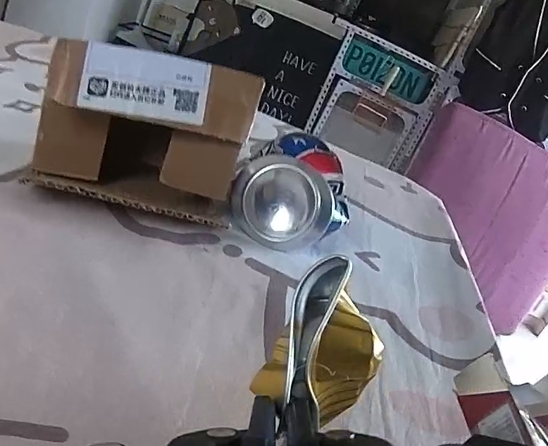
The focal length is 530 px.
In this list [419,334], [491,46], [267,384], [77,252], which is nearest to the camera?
[267,384]

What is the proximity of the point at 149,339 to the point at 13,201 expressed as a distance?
12.7 centimetres

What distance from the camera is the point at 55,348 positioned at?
19.9cm

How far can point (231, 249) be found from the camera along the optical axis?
0.324 m

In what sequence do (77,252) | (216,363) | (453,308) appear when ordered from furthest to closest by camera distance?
(453,308), (77,252), (216,363)

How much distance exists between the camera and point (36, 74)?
0.479m

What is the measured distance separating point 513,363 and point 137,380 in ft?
6.817

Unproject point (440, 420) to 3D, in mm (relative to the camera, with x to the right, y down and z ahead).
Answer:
(87, 100, 250)

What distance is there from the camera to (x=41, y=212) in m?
0.280

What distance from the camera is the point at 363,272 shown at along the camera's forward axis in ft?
1.209

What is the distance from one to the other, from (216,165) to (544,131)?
75.37 inches

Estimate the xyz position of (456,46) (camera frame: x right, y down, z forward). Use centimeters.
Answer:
(68.2, -68.4, 184.9)

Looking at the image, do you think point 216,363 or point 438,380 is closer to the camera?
point 216,363

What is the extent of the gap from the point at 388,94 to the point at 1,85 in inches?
67.41

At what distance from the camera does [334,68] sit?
1.959 metres

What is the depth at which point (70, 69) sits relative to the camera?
0.904 ft

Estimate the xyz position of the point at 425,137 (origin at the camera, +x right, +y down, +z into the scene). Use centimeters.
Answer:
(58.7, -34.4, 199.3)

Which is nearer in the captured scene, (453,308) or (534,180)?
(453,308)

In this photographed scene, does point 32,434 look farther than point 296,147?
No

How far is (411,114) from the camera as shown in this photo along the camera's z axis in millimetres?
1970

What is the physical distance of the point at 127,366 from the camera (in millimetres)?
208

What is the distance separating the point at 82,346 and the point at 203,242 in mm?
124

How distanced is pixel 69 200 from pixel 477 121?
1745mm
